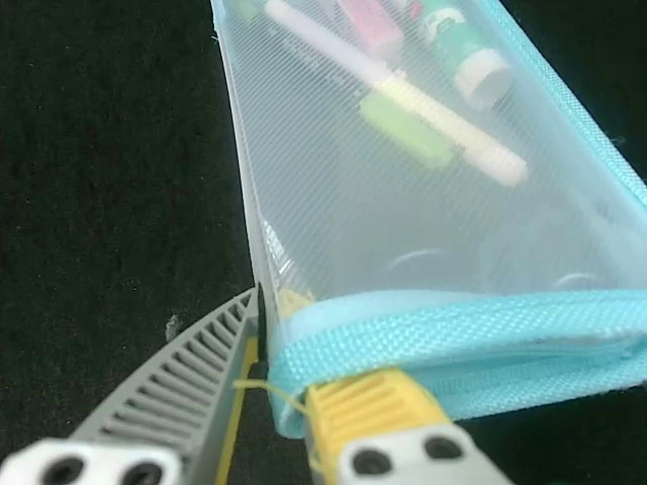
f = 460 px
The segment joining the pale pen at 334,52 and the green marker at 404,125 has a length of five centimetres.
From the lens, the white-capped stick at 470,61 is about twenty-one centimetres away.
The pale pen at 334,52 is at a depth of twenty-one centimetres.
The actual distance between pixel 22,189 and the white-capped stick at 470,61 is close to twenty-two centimetres.
